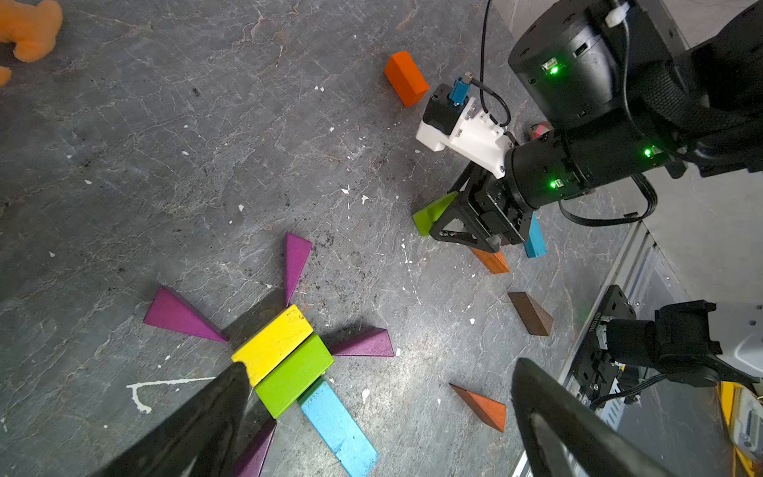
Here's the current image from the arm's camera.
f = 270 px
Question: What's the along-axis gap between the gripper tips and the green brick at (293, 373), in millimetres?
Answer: 84 millimetres

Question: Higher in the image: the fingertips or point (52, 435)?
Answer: the fingertips

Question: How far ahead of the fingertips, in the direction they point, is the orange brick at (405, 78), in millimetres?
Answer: 340 millimetres

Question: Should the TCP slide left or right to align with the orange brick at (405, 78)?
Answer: right

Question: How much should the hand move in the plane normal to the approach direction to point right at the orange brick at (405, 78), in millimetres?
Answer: right: 34 millimetres; up: 95 millimetres

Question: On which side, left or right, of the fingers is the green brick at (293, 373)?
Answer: left

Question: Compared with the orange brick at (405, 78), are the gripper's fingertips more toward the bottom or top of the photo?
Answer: bottom

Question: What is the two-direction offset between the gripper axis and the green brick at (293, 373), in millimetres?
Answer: left: 72 millimetres; down: 112 millimetres

